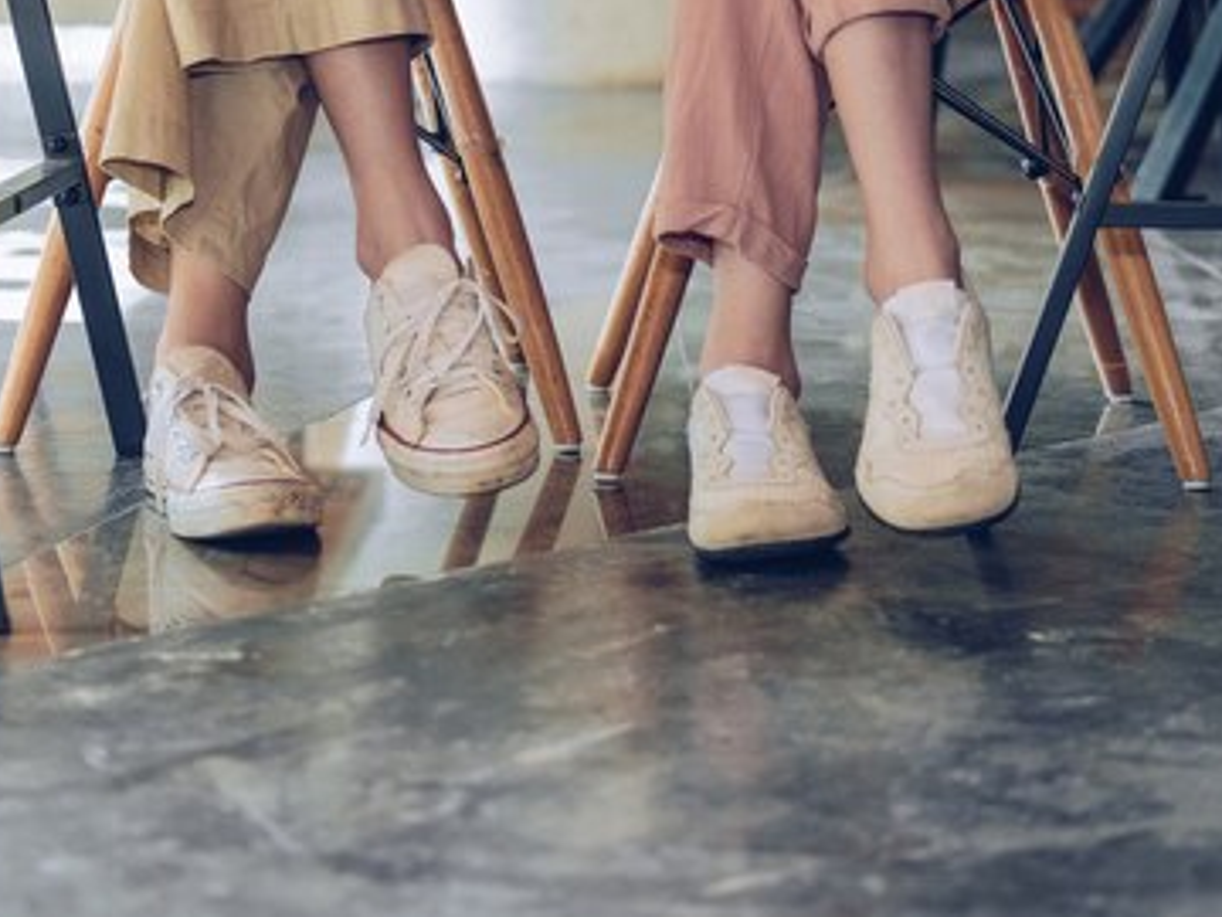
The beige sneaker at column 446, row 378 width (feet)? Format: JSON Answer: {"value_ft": 0.3}
